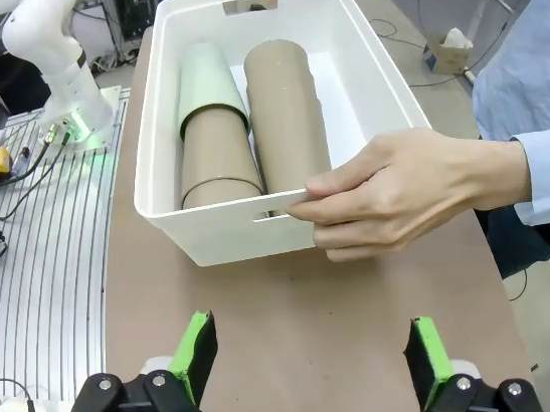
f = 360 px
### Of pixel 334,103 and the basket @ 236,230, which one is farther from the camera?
pixel 334,103

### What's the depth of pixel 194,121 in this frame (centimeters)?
roughly 39.6 cm

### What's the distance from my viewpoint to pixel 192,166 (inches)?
roughly 14.1 in

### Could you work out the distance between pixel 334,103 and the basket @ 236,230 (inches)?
roughly 10.1 in

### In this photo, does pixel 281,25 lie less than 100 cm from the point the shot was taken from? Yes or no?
yes

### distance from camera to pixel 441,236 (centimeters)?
roughly 53.7 cm

